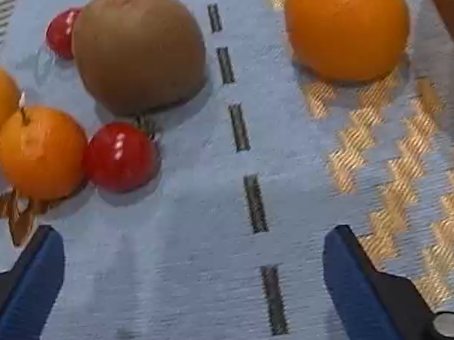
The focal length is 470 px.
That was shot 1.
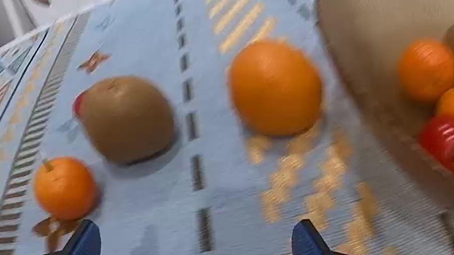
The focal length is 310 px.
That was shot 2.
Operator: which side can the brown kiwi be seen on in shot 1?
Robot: left
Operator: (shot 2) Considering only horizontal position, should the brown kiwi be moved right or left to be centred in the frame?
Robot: right
